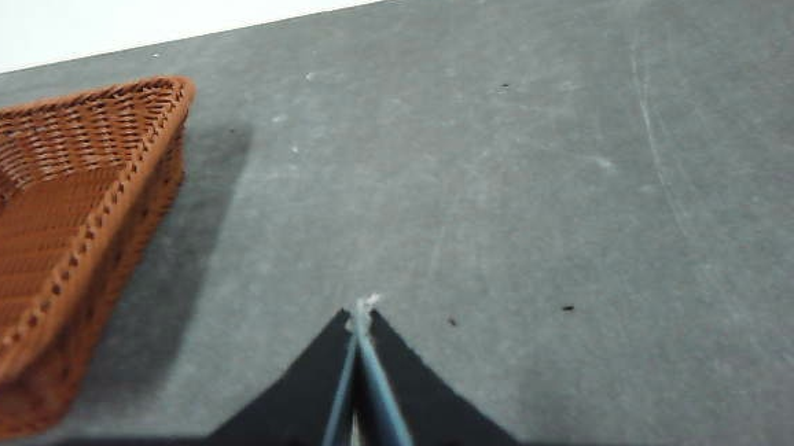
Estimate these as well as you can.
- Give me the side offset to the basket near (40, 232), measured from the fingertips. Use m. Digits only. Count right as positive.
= -0.218
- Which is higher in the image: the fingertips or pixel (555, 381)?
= the fingertips
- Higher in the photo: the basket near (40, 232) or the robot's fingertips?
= the basket near (40, 232)
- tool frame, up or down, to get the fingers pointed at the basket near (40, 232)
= down
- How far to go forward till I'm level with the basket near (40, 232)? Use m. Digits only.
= 0.268
